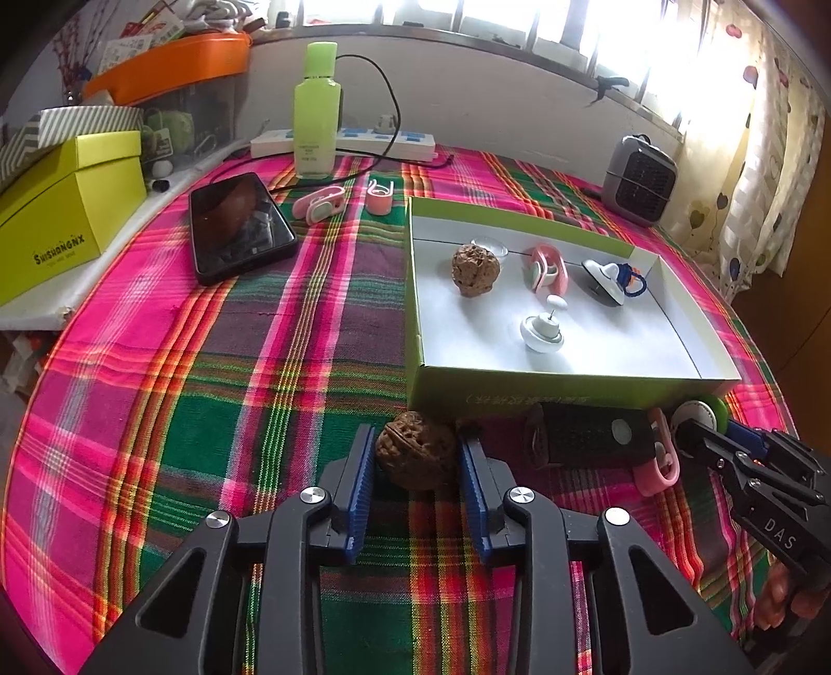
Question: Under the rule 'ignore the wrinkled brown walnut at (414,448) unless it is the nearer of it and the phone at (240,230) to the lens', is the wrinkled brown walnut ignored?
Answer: no

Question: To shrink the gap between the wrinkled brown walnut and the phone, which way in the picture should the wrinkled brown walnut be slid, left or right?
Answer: left

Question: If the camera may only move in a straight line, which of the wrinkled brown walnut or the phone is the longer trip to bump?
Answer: the phone

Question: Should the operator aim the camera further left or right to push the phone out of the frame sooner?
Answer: right

